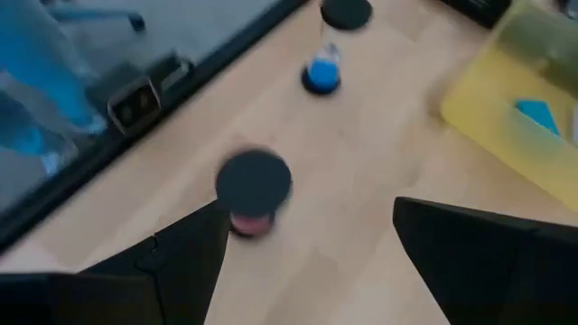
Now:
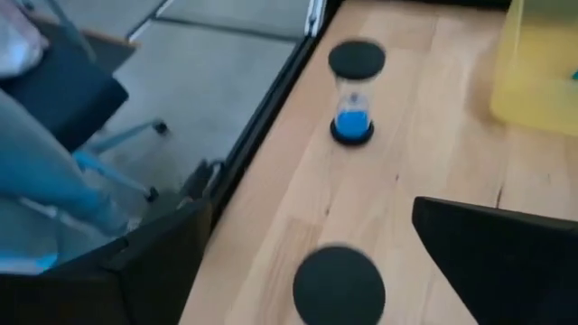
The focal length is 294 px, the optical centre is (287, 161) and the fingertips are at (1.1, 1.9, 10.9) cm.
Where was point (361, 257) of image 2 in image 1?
[282, 162]
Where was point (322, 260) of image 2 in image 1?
[250, 160]
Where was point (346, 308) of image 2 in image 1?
[255, 191]
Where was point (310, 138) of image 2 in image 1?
[281, 73]
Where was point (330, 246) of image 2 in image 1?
[259, 151]
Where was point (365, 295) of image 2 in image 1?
[274, 187]
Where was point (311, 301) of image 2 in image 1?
[229, 181]
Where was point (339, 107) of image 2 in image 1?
[316, 53]
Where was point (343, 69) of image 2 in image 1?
[331, 12]
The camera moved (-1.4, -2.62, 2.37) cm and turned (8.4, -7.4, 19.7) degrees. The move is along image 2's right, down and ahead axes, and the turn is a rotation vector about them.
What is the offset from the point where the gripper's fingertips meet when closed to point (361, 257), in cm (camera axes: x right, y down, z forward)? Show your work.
Same point in image 1: (282, 162)
Lens distortion: small
Corrected for the turn = (282, 162) rotated by (-8.4, 7.4, -19.7) degrees = (328, 200)
Parallax in y = 200 − 257 = -57 px
Pixels from centre = 200 − 161 = 39 px
Depth = (focal length × move down − pixels from centre × move ahead) ÷ parallax = (294 × (-2.62) − 39 × 2.37) ÷ (-57) = (-770.28 − 92.43) ÷ (-57) = -862.71 ÷ (-57) = 15.1 cm
Right of the camera = (x − centre x) × depth ÷ focal length = (361 − 287) × 15.1 ÷ 294 = 3.8 cm
Down from the camera = (y − centre y) × depth ÷ focal length = (257 − 161) × 15.1 ÷ 294 = 4.9 cm
From the fingertips = (right, down, depth) − fingertips = (3.8, 4.9, 15.1) − (1.1, 1.9, 10.9) = (2.7, 3.0, 4.2) cm
If I closed now, would that point be between the fingertips? no
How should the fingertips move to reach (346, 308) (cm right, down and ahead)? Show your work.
Same point in image 1: (255, 191)
Lens distortion: small
Corrected for the turn = (255, 191) rotated by (-8.4, 7.4, -19.7) degrees = (312, 237)
Parallax in y = 237 − 308 = -71 px
Pixels from centre = 237 − 161 = 76 px
Depth = (focal length × move down − pixels from centre × move ahead) ÷ parallax = (294 × (-2.62) − 76 × 2.37) ÷ (-71) = (-770.28 − 180.12) ÷ (-71) = -950.4 ÷ (-71) = 13.4 cm
Right of the camera = (x − centre x) × depth ÷ focal length = (346 − 287) × 13.4 ÷ 294 = 2.7 cm
Down from the camera = (y − centre y) × depth ÷ focal length = (308 − 161) × 13.4 ÷ 294 = 6.7 cm
From the fingertips = (right, down, depth) − fingertips = (2.7, 6.7, 13.4) − (1.1, 1.9, 10.9) = (1.6, 4.8, 2.5) cm
If I closed now, would that point be between the fingertips? no
